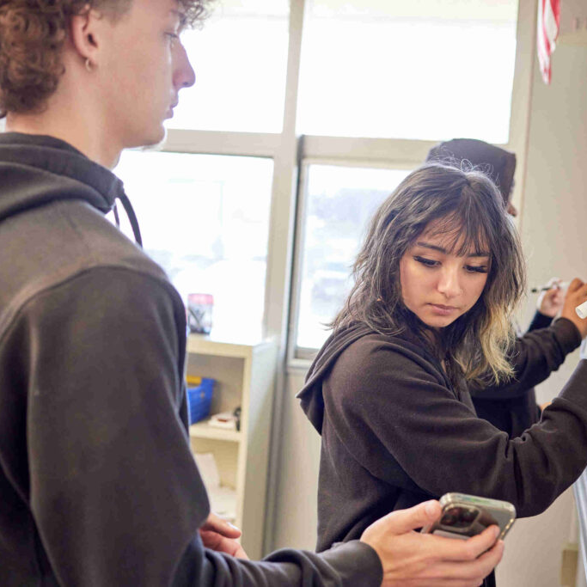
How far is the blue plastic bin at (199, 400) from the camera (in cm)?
303.3
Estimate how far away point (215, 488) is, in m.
3.037
